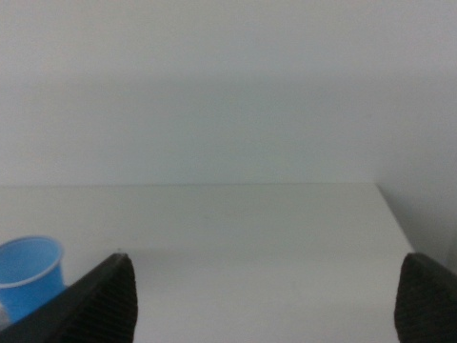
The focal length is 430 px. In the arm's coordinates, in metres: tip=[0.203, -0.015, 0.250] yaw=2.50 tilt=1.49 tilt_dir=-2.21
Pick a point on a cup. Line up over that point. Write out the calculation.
Cup: at (19, 268)
Where the gripper would land: below the image
Gap right in the image ≈ -0.218 m
Gap up in the image ≈ 0.232 m
Image right, in the arm's axes = (cos(yaw), sin(yaw)) = (cos(2.50), sin(2.50)) = (-0.801, 0.598)
Image up, in the arm's axes = (-sin(yaw), cos(yaw)) = (-0.598, -0.801)
Move = gap right × image right + gap up × image up = -0.218 × (-0.801, 0.598) + 0.232 × (-0.598, -0.801) = (0.036, -0.316) m
Goal = tip + move = (0.203, -0.015) + (0.036, -0.316) = (0.239, -0.331) m
Length of the move = √(0.036² + (-0.316)²) = 0.318 m
Already lined up (within 0.02 m)? 0.318 ≥ 0.02, so no
